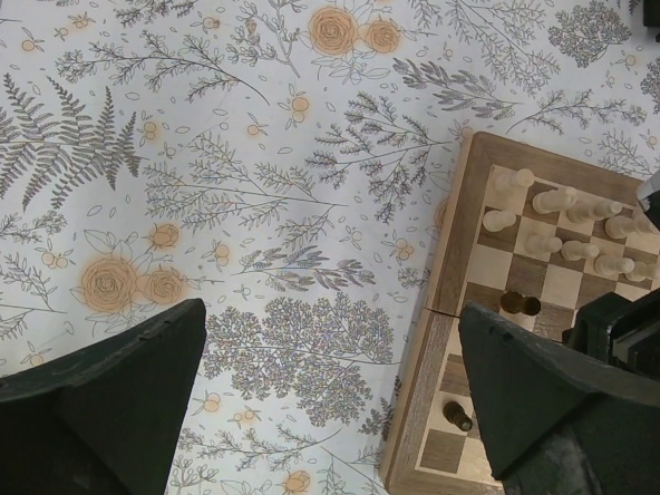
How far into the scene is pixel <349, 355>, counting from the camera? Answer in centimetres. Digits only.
34.8

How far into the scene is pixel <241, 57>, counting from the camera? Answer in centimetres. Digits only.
34.3

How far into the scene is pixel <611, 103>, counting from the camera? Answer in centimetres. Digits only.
37.2

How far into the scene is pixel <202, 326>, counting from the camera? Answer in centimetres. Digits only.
14.8

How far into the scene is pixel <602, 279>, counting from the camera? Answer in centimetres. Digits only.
34.2

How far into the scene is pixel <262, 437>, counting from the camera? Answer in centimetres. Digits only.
34.1

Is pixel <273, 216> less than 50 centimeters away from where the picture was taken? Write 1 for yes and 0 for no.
1

